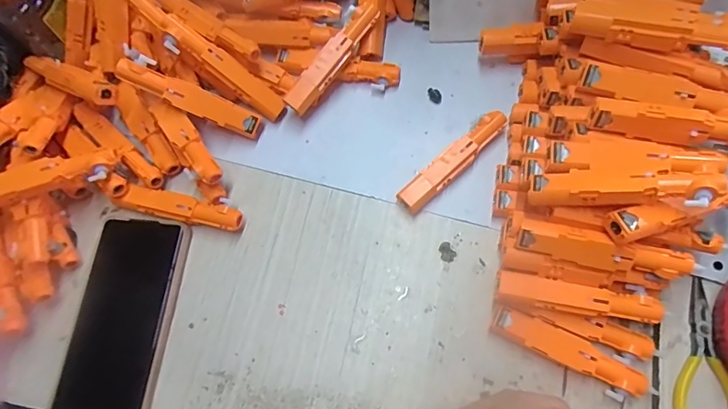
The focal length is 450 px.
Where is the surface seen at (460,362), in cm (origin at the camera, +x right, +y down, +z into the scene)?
(7.8, 12.8, 35.9)

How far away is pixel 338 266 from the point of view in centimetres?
39.2

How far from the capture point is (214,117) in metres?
0.413

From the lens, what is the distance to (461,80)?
0.437 meters

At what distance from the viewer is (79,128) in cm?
44.7

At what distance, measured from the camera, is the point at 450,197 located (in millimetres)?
403

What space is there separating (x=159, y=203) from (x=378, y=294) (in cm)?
20.9

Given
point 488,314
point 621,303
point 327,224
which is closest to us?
point 621,303

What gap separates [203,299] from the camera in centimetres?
39.3

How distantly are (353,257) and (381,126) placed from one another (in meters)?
0.129

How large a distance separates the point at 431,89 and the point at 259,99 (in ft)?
0.537

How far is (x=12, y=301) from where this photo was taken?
373 mm

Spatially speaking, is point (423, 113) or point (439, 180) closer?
point (439, 180)

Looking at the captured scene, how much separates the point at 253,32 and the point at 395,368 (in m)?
0.327

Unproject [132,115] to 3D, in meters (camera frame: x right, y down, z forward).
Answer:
(-0.214, -0.082, 0.435)

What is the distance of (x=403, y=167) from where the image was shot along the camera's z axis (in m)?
0.416

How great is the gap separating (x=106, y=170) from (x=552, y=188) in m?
0.358

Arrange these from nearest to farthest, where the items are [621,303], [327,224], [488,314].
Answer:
[621,303]
[488,314]
[327,224]

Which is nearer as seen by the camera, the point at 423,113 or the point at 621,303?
the point at 621,303

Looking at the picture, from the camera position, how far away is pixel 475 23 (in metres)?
0.433

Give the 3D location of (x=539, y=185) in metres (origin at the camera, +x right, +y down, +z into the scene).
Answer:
(0.128, -0.014, 0.320)

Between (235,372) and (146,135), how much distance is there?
22.9cm
